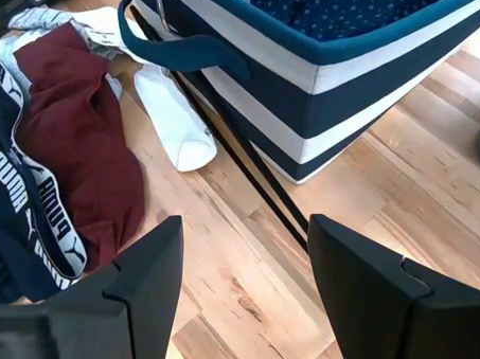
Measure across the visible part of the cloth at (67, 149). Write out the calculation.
Real size ≈ 10.9 cm
Endpoints: (36, 159), (122, 133)
Size in the image = √((122 − 36)² + (159 − 133)²) = 90 px
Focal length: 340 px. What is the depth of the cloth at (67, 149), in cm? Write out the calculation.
Depth = focal length × real size ÷ size in the image = 340 × 10.9 ÷ 90 = 41.2 cm
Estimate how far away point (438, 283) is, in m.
0.063
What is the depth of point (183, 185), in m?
0.407
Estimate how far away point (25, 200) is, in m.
0.384
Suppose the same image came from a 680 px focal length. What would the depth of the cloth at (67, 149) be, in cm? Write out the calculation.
Depth = focal length × real size ÷ size in the image = 680 × 10.9 ÷ 90 = 82.4 cm
